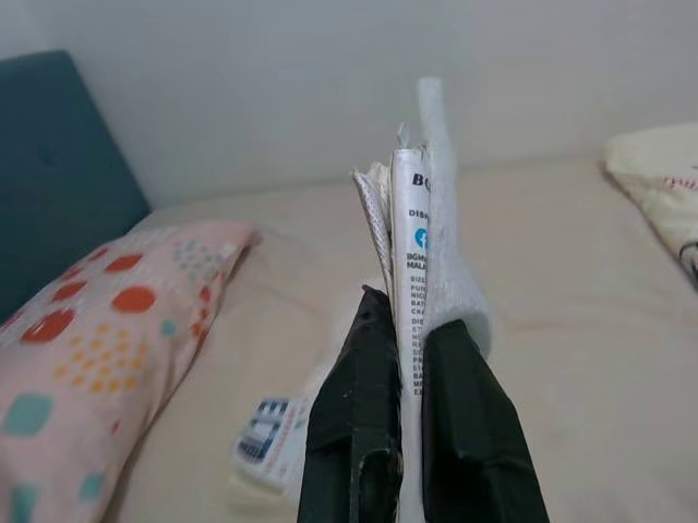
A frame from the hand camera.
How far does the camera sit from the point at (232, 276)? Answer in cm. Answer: Roughly 89.3 cm
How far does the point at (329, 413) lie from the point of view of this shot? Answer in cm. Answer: Roughly 6.8 cm
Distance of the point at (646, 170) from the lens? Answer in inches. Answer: Roughly 32.4 in
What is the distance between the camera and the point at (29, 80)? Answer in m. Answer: Roughly 0.943 m
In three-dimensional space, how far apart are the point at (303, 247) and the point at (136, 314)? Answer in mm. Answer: Roughly 363 mm
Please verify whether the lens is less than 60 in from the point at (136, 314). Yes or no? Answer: Yes
